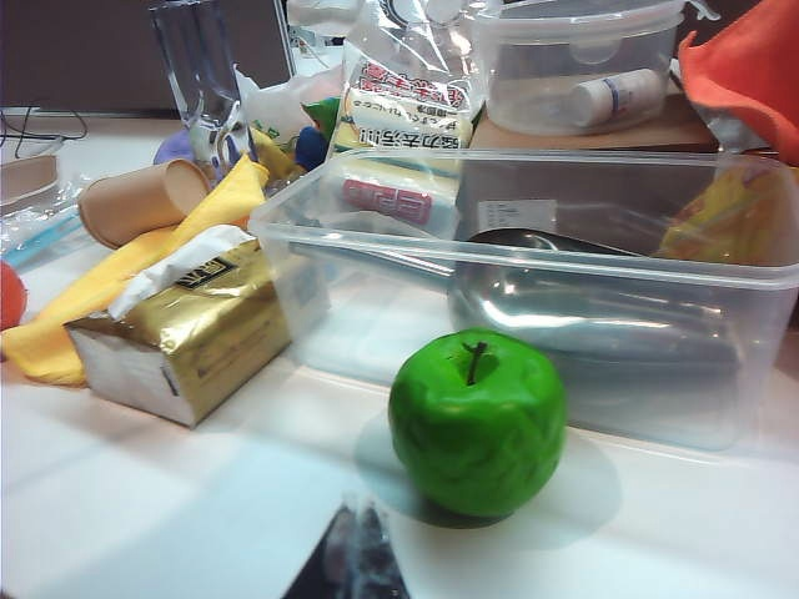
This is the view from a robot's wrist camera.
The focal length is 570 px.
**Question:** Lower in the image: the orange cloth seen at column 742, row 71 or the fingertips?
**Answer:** the fingertips

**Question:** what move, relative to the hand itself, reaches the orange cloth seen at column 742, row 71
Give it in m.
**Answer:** right: 0.210 meters, up: 0.069 meters, forward: 0.281 meters

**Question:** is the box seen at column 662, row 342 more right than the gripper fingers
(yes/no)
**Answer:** yes

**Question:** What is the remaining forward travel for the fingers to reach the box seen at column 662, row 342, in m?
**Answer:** ~0.140 meters

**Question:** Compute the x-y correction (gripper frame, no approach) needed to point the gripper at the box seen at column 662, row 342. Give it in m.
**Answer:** right: 0.124 meters, down: 0.037 meters

